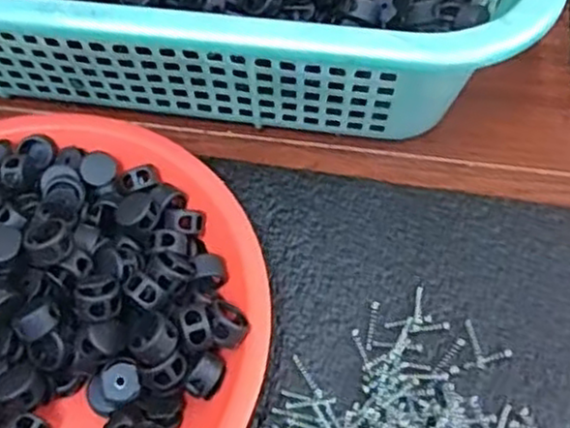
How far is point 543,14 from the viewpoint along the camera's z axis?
0.270 meters

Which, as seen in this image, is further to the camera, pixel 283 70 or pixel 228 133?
pixel 228 133

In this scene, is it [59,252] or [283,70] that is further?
[283,70]

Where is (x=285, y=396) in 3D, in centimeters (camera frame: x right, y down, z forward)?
(0.0, 7.1, 29.0)

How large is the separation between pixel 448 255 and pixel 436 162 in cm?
5.7

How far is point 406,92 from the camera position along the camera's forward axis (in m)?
0.314

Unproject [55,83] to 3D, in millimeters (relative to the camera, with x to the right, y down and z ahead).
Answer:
(-119, -67, 353)

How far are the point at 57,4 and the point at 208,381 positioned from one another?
15.8 centimetres

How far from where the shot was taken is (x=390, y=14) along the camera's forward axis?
1.053ft

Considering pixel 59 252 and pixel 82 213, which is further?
pixel 82 213

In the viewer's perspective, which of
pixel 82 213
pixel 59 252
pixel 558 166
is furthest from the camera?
pixel 558 166

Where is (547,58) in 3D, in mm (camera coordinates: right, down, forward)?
(148, -89, 402)

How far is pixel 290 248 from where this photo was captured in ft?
1.061

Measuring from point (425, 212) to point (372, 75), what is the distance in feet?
0.242

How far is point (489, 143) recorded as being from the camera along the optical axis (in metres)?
0.369

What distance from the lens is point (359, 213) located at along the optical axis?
333 mm

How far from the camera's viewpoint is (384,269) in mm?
318

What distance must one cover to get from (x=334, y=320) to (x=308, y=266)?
1.05 inches

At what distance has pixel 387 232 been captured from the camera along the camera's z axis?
0.328m

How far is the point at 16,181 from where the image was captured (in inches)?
11.97

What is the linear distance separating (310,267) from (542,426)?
0.357ft

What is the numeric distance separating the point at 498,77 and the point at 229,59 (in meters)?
0.168

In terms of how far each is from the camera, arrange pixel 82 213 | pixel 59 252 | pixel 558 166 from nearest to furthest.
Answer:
pixel 59 252
pixel 82 213
pixel 558 166
